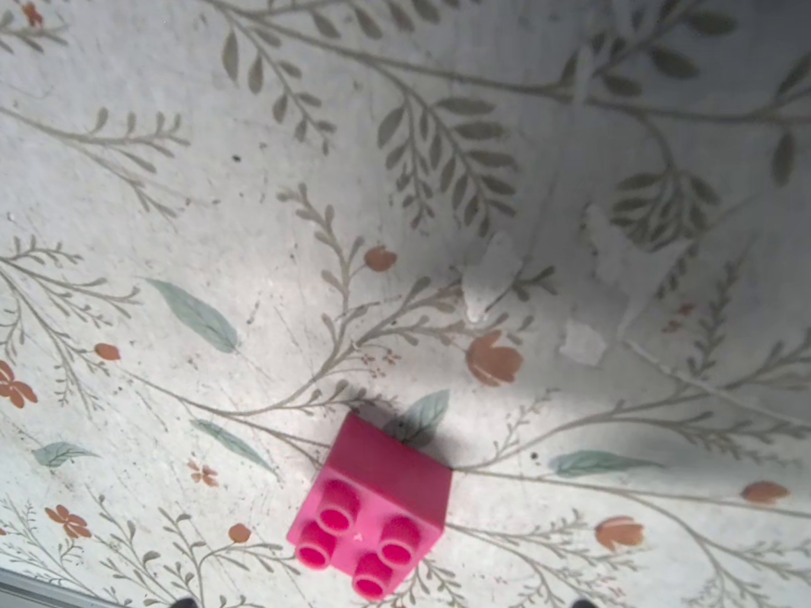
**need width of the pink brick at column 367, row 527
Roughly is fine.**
31 millimetres.

